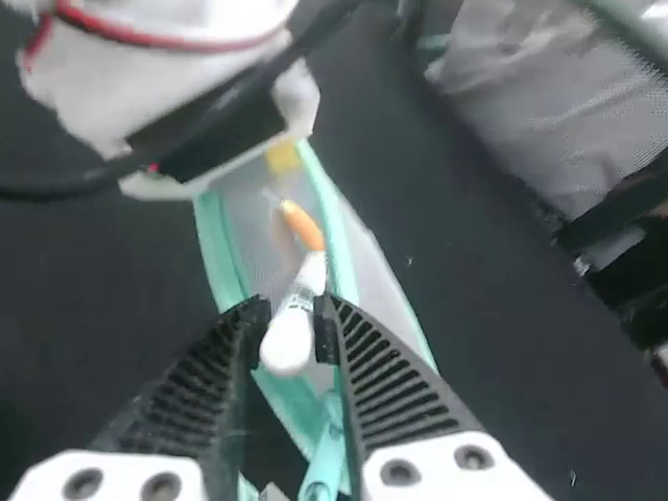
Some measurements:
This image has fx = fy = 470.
In this image, which is closer: the white pen located at x=287, y=343 or the point at x=593, y=368?
=> The white pen located at x=287, y=343.
What's the camera depth reading for the point at x=424, y=371? [inches] No need to be exact. Say it as you would aloud.
=> Four inches.
Estimate the true distance between the point at x=593, y=368 and the white pen located at x=287, y=343. [inches] No need to be exact. Say it as you would aloud.
=> Thirteen inches.
The point at x=431, y=233 — depth? [inches] No need to be exact. Say it as you would aloud.
=> Fourteen inches.
What is the depth value of the point at x=77, y=424? [inches] No need to be exact. Say it as you would aloud.
=> Eight inches.
What's the range from the camera to the point at x=355, y=177? [inches] No need to be exact. Say it as you would aloud.
=> Fourteen inches.
